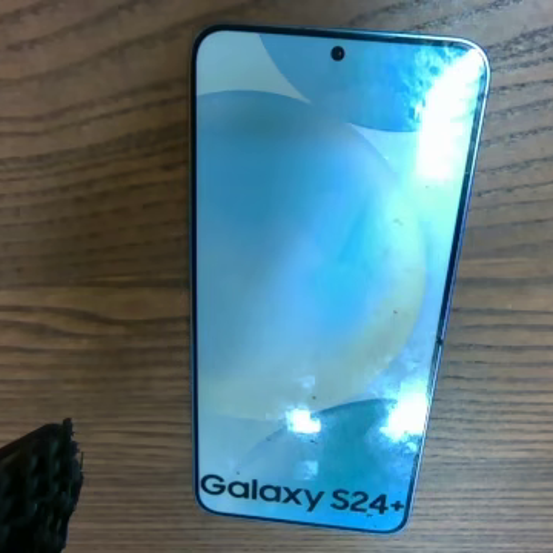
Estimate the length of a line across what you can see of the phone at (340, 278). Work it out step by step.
True size ≈ 7.6 cm
Edge pixels: (191, 266), (450, 288)
Size in the image = sqrt((450 - 191)^2 + (288 - 266)^2) = 260 px
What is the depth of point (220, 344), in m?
0.15
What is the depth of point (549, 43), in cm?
12.8
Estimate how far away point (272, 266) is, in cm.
14.4
